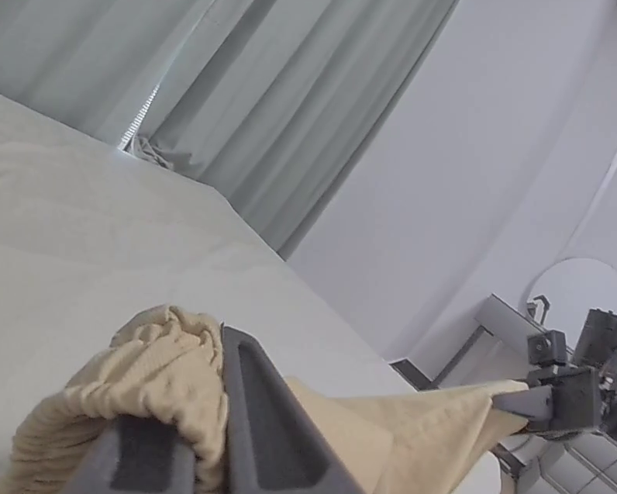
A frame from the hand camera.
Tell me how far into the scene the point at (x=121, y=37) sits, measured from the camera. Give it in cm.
100.3 cm

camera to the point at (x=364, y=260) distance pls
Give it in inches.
91.6 in

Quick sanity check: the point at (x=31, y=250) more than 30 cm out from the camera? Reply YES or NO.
YES

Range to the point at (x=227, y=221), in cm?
143.3 cm

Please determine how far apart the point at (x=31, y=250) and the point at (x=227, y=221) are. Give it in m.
0.944 m

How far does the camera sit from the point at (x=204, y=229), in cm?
118.1 cm

